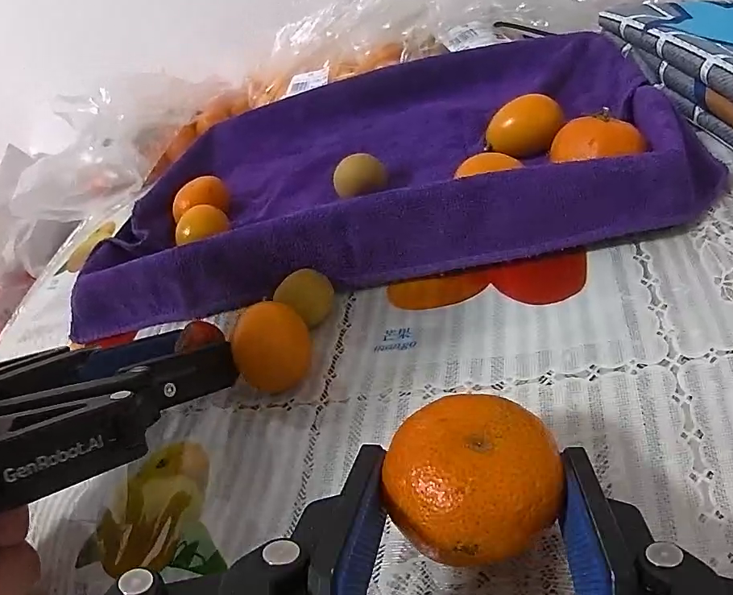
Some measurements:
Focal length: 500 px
<question>The spot at pixel (155, 486) vs the spot at pixel (560, 61), which is nearer the lens? Tell me briefly.</question>
<answer>The spot at pixel (155, 486) is nearer.</answer>
<question>How far is the spot at pixel (726, 112) away from the spot at pixel (462, 341), in inches? Tell me briefly.</question>
<answer>7.1 inches</answer>
<question>Checking: how far is the spot at pixel (462, 341) from my camera right now, in inches? Tell me briefly.</question>
<answer>6.9 inches.</answer>
<question>Please report the distance between the lens and the spot at pixel (623, 303). (Unit: inches) Tell me briefly.</question>
<answer>6.2 inches from the camera.</answer>
<question>Which one is closer up, the spot at pixel (684, 212) or the spot at pixel (726, 112)? Tell me briefly.</question>
<answer>Closer: the spot at pixel (684, 212)</answer>
<question>What is the distance between the spot at pixel (155, 486) and the spot at pixel (683, 434), measured point to point, in inches? Tell me briefly.</question>
<answer>About 7.4 inches apart.</answer>
<question>If you measured straight from the spot at pixel (684, 212) to the spot at pixel (623, 303) with a ruler, what would you get, in inches? Tell me briefly.</question>
<answer>That's roughly 1.9 inches.</answer>
<question>What's the depth to the spot at pixel (683, 434), in inches? Tell me briefly.</question>
<answer>Looks like 4.5 inches.</answer>
